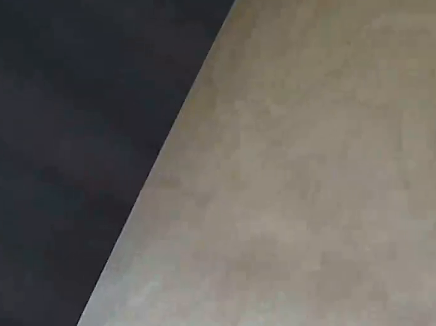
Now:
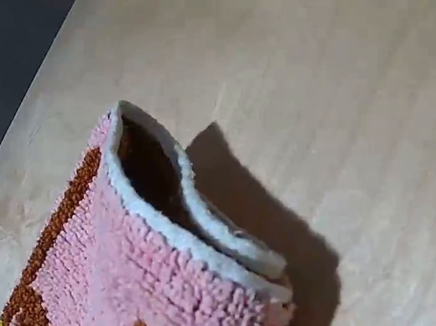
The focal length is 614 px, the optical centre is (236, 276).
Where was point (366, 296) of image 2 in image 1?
out of view
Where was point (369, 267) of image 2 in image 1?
out of view
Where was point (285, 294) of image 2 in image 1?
out of view
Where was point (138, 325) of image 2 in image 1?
out of view
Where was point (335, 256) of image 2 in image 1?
out of view
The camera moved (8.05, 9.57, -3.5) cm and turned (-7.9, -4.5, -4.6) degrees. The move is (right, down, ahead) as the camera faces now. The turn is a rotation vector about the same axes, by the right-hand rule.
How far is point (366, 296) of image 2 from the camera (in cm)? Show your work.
In image 1: out of view, so can't triangulate
Depth by eye ≈ 15.6 cm
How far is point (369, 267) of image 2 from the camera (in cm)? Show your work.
In image 1: out of view, so can't triangulate
Depth by eye ≈ 15.7 cm
